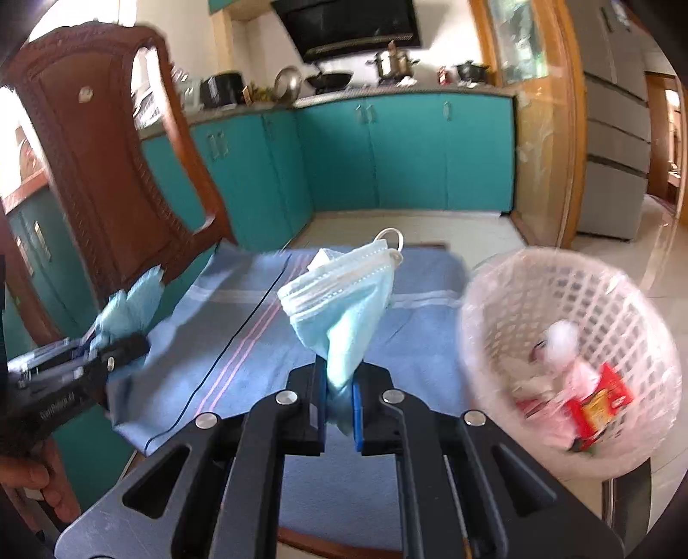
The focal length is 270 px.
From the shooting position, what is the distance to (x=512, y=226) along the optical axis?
128.4 centimetres

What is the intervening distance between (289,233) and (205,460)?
140.4 centimetres

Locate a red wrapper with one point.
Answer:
[602,409]

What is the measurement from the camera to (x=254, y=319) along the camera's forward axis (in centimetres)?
33.7

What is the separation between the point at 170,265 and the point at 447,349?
1.293 feet

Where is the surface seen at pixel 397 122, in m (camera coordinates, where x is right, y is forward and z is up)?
(0.312, 1.242, 0.858)

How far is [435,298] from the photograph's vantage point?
0.298 m

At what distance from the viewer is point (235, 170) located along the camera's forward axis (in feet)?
3.079

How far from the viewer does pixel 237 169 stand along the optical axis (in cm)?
94.9

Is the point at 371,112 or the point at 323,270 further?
the point at 371,112

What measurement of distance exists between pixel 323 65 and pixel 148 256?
1891mm

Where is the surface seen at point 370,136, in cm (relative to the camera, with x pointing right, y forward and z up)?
(16.6, 133.1, 80.0)

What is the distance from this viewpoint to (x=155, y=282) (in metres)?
0.171

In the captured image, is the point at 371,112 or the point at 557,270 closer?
the point at 557,270

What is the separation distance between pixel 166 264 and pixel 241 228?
713mm

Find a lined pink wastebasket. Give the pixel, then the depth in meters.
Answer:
(508, 310), 0.275 meters

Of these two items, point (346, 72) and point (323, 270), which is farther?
point (346, 72)

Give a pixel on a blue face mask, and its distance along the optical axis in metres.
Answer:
[344,310], 0.090 metres

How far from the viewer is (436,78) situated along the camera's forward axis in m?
1.344

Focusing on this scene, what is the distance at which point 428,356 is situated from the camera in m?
0.236
